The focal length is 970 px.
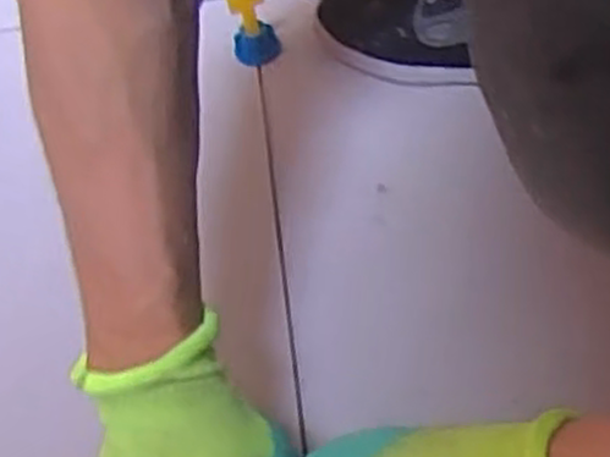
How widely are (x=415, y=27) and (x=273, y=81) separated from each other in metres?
0.113

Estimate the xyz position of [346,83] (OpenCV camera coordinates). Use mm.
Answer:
(29, -100, 666)

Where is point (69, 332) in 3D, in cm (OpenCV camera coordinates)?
(-29.5, 13.2, 126.4)

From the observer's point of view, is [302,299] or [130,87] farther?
[302,299]

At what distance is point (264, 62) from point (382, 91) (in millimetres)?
91

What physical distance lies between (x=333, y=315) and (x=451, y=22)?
204 mm

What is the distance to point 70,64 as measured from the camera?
0.406 metres

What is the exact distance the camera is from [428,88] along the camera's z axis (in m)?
0.653

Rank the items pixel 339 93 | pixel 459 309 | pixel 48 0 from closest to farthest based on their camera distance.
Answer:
pixel 48 0
pixel 459 309
pixel 339 93

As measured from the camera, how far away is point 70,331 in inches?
49.76

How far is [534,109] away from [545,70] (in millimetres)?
12

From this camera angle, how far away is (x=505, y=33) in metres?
0.179

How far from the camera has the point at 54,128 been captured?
16.69 inches

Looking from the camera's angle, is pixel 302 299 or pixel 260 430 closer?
pixel 260 430

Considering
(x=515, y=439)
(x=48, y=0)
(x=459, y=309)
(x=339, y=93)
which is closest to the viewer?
(x=515, y=439)

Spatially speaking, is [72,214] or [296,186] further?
[296,186]

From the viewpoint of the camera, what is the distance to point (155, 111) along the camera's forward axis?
0.417m

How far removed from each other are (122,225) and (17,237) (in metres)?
0.873

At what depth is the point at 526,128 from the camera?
0.189m

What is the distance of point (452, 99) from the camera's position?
2.129 feet

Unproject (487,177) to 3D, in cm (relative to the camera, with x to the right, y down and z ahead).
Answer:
(11.8, -3.3, 62.0)

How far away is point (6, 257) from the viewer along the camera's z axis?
4.007 ft
